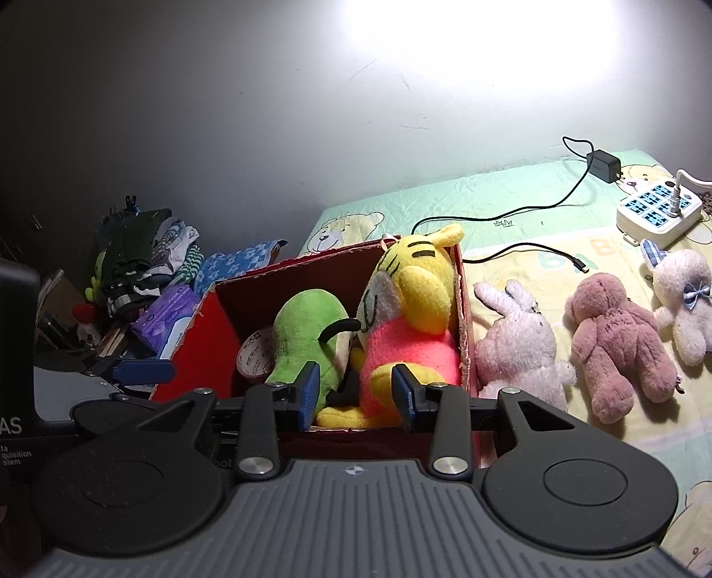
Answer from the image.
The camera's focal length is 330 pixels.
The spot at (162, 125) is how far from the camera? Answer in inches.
27 inches
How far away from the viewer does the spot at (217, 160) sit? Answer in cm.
73 centimeters
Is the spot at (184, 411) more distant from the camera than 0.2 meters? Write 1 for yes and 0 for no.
0
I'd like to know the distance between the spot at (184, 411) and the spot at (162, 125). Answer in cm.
88 centimeters
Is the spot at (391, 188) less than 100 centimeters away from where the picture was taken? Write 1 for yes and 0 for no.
1
